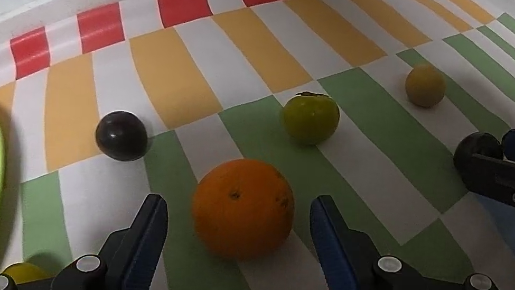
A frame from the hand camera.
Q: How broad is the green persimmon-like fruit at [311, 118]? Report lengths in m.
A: A gripper closing on the green persimmon-like fruit at [311, 118] needs an opening of about 0.030 m.
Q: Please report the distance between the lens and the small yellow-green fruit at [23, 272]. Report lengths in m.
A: The range from the camera to the small yellow-green fruit at [23, 272] is 0.102 m.
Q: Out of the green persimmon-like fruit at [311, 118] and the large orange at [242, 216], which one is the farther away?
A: Of the green persimmon-like fruit at [311, 118] and the large orange at [242, 216], the one sitting further away is the green persimmon-like fruit.
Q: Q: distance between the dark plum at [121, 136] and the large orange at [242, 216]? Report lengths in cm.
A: The segment joining the dark plum at [121, 136] and the large orange at [242, 216] has a length of 7.8 cm.
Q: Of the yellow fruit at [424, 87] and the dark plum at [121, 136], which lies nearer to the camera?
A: Between the dark plum at [121, 136] and the yellow fruit at [424, 87], the nearer to the camera turns out to be the dark plum.
